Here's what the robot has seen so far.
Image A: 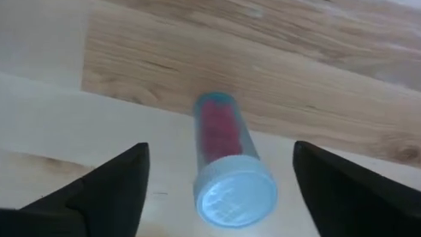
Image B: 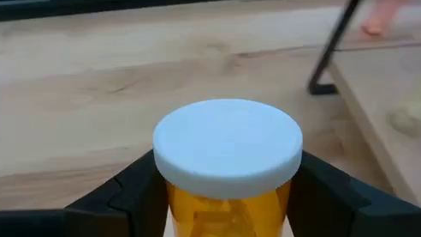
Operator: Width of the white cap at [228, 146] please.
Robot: 4.3 cm
